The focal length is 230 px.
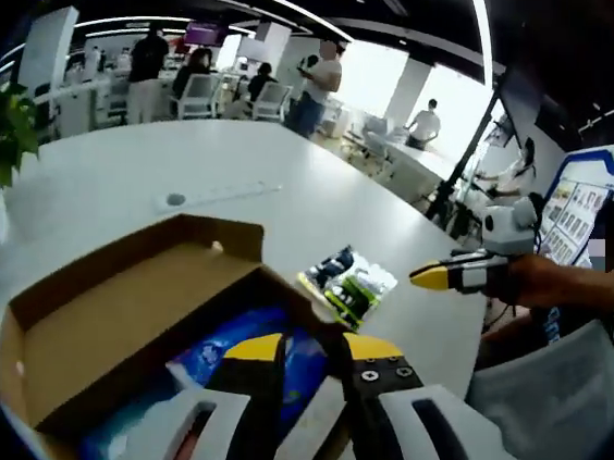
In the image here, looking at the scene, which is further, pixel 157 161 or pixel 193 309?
pixel 157 161

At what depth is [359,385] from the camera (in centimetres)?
6.1

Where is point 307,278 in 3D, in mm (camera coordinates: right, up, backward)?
(1, -74, -342)

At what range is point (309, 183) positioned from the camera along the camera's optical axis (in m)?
0.622

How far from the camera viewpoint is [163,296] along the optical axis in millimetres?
178

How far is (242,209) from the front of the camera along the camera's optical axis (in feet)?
1.424

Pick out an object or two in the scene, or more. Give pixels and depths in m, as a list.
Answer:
- white table (122, 182): 0.372 m

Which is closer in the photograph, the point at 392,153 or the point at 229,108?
the point at 392,153

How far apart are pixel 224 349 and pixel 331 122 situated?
487.1 centimetres

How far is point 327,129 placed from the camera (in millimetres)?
4487

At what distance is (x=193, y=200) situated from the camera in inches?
15.94

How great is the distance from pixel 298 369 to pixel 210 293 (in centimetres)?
9.9

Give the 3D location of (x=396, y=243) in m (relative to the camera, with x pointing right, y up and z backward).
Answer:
(0.215, -0.031, -0.524)

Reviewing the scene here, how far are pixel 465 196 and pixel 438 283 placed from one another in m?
0.692

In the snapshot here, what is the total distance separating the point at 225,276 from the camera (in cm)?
20.7

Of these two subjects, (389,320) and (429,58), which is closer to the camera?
(389,320)

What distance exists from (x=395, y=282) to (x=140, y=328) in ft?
1.327

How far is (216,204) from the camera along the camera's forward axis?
0.419m
